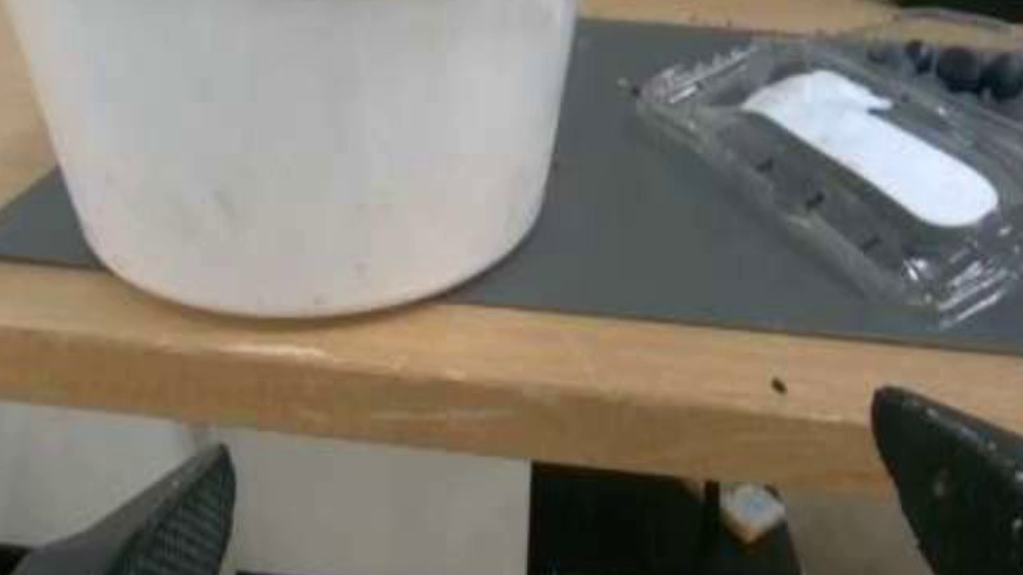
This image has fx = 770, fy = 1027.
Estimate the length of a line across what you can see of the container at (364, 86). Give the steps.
Physical size ≈ 16.8 cm
Opposite edges: (35, 86), (561, 86)
Apparent size = 561 - 35 = 526 px
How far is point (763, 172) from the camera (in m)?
0.339
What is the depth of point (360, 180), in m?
0.223
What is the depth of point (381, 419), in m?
0.241
